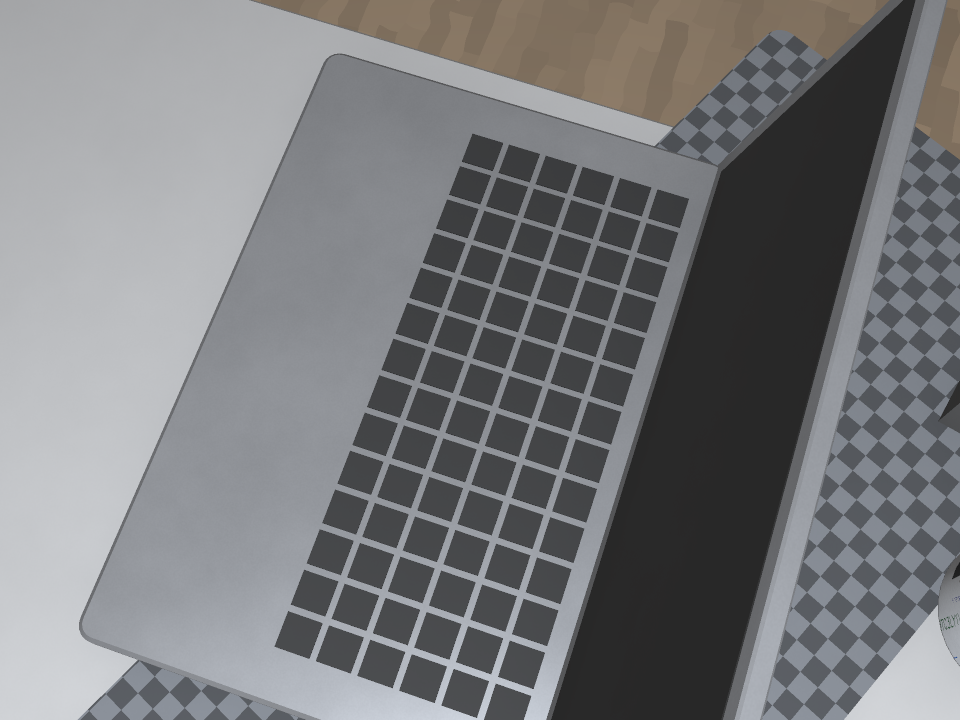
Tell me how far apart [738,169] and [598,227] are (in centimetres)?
7.2

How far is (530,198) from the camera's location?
622 mm

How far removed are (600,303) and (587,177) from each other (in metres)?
0.066

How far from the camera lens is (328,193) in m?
0.624

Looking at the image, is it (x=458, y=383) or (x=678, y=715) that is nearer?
(x=678, y=715)

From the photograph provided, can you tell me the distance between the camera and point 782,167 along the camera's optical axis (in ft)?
1.726

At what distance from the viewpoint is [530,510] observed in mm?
572

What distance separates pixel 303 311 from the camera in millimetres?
603

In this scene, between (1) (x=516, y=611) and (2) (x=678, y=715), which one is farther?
(1) (x=516, y=611)

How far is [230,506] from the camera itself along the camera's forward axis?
57.3 cm

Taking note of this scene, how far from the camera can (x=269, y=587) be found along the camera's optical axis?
0.561 m

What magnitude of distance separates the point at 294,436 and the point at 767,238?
228 mm

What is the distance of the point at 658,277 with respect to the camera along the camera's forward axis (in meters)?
0.608

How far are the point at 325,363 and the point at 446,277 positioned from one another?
0.070 meters

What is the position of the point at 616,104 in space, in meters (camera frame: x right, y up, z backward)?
(0.150, 0.281, -1.409)

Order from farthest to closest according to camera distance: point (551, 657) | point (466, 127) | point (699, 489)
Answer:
1. point (466, 127)
2. point (551, 657)
3. point (699, 489)

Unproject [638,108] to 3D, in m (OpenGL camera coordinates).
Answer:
(0.174, 0.276, -1.408)
